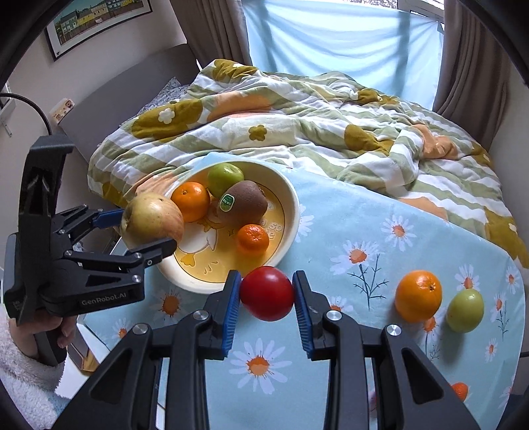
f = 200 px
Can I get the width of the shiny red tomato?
33 millimeters.
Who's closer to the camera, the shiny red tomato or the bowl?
The shiny red tomato.
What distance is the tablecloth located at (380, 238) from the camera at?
233 millimeters.
